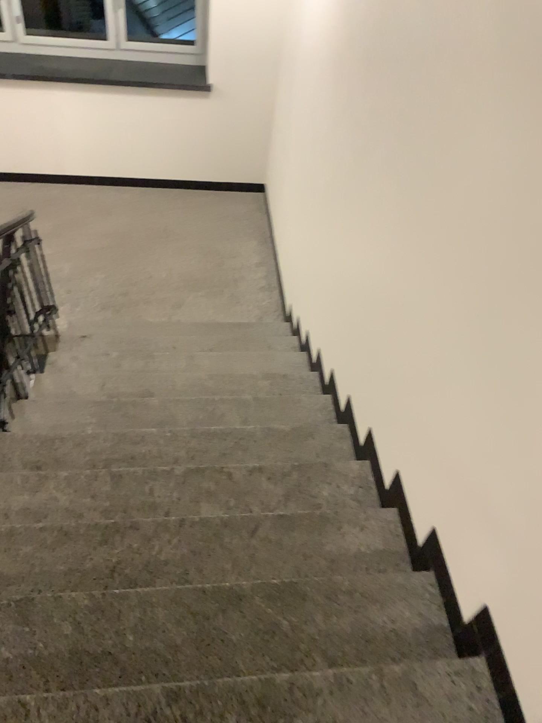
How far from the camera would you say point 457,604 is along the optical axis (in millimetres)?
1675

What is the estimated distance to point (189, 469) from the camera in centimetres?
249

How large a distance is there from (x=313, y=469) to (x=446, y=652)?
3.20 feet

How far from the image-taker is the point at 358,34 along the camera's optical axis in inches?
104

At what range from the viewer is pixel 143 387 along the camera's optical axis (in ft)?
10.5

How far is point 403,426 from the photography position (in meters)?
2.12

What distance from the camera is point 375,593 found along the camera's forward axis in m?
1.83

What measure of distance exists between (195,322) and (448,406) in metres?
2.72

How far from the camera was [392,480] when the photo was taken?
2.27 m

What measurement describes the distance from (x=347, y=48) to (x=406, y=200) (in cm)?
117

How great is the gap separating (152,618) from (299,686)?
0.46 meters

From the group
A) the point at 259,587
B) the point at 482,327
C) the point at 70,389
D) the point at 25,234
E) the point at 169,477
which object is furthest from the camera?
the point at 25,234

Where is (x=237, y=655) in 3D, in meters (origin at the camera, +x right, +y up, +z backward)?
(-0.09, -0.82, -1.64)

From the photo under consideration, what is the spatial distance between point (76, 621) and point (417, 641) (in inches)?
37.7

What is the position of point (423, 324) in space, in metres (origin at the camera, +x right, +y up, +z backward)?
(0.49, 0.09, -1.94)

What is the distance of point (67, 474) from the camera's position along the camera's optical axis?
2404 mm

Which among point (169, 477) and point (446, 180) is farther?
point (169, 477)

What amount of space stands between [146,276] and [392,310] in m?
3.04

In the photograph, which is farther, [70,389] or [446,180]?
[70,389]

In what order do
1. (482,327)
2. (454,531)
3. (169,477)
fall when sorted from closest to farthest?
(482,327) → (454,531) → (169,477)

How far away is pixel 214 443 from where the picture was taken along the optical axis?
2688 mm

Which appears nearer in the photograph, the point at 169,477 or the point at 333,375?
the point at 169,477

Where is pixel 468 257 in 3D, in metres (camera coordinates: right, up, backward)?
(0.54, 0.26, -1.64)
